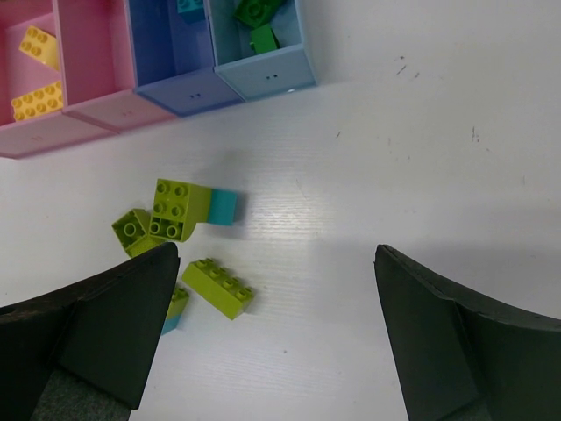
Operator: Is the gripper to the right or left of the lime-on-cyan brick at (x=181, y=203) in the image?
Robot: right
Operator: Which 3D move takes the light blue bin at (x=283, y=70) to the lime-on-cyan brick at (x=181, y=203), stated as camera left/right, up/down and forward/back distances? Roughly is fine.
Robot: 8 cm to the left, then 11 cm down, then 2 cm back
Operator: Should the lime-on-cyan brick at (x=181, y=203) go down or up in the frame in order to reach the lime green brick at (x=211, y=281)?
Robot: down
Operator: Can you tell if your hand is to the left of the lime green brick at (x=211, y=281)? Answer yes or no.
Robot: no
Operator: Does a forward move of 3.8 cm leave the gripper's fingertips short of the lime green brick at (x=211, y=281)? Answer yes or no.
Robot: yes
